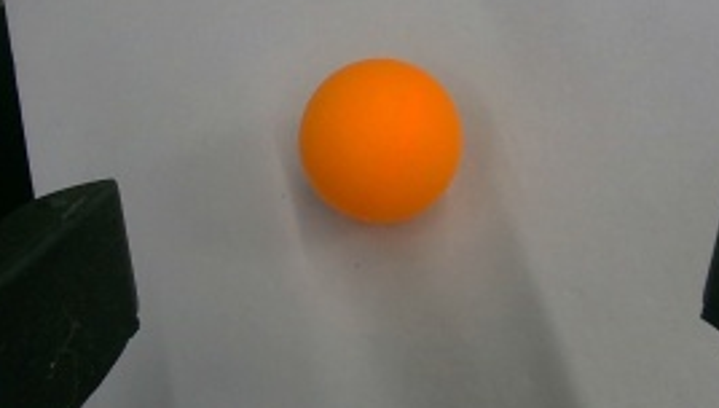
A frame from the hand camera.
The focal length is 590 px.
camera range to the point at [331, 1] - 18.5 centimetres
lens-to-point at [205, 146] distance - 17.2 centimetres
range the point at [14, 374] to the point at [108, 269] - 2.1 centimetres
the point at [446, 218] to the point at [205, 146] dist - 7.3 centimetres
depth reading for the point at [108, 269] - 8.2 centimetres
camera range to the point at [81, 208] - 7.8 centimetres
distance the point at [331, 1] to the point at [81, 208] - 12.8 centimetres
